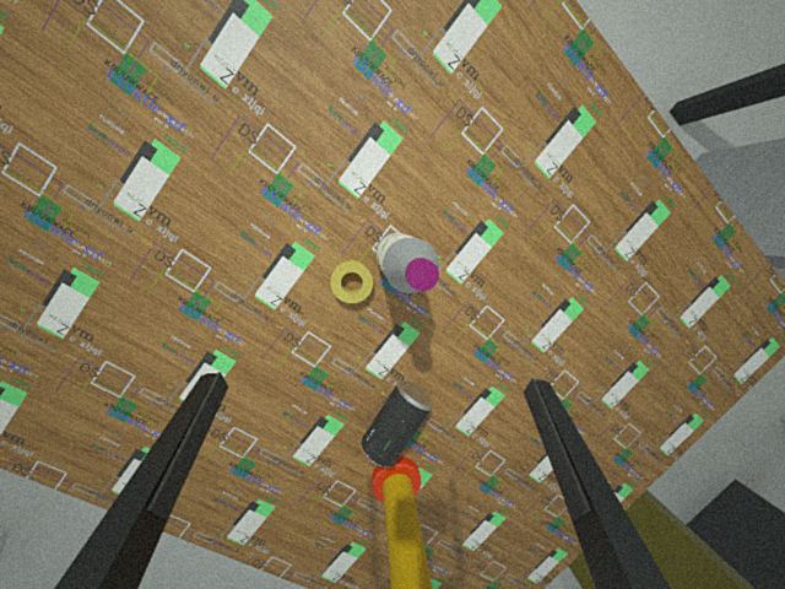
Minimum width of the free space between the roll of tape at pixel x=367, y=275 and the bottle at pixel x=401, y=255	1.7 cm
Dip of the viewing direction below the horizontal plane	74°
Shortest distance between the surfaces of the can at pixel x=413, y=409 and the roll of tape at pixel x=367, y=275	14.7 cm
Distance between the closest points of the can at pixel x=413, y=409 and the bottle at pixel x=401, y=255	17.1 cm
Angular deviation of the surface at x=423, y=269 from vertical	90°
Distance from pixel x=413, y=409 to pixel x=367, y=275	20.9 cm
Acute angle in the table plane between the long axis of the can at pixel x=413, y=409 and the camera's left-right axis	59°
